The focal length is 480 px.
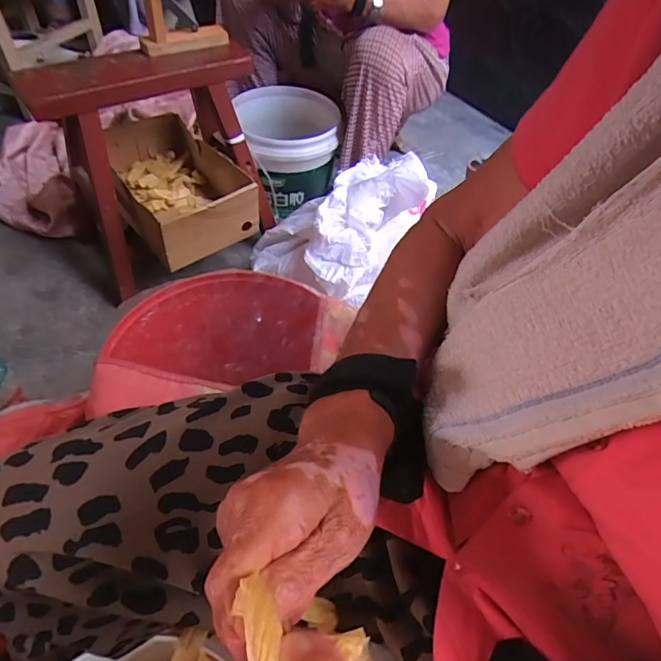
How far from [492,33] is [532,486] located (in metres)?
1.667

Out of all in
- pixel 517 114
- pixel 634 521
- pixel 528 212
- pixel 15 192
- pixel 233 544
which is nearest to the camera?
pixel 233 544

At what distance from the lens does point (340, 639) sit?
0.600ft

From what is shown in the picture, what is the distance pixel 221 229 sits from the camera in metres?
0.917

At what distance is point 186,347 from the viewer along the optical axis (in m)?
0.566

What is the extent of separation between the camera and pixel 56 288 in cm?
103.8

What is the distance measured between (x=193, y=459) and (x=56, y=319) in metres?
0.824

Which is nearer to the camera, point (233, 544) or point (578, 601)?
point (233, 544)

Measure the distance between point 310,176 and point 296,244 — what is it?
24.3cm

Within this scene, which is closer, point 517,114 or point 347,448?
point 347,448

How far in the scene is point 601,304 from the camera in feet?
0.824

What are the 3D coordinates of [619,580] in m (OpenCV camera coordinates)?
(0.142, 0.123, 0.238)

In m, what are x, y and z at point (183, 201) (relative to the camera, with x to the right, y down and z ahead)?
(-0.314, -0.274, 1.028)

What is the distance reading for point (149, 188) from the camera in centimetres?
101.3

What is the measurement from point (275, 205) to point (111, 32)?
72.3 centimetres

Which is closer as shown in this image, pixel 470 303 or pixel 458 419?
pixel 458 419

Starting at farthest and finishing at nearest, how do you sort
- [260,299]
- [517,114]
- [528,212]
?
1. [517,114]
2. [260,299]
3. [528,212]

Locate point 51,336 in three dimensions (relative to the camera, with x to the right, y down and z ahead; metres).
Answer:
(-0.565, 0.011, 0.977)

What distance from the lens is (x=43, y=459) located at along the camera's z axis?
0.320 m

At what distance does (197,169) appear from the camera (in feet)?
3.405

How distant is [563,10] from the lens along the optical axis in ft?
4.796

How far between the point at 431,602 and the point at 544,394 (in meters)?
0.155

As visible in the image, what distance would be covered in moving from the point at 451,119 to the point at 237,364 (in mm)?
1446
